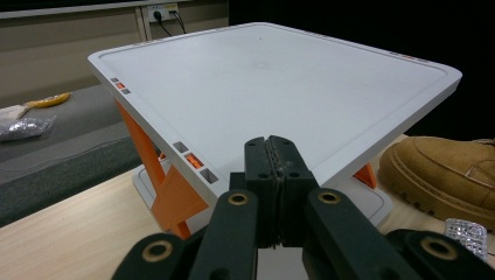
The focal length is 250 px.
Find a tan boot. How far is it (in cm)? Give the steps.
Position in the image: (437, 170)
Edges: (435, 216), (440, 138)
Span in the image = sqrt((440 - 435)^2 + (216 - 138)^2) = 78 px
Real span: about 9.6 cm
Depth = focal length * real span / span in the image = 250 * 9.6 / 78 = 30.8 cm
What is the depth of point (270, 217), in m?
0.079
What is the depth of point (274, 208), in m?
0.079
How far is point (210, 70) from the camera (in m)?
0.218
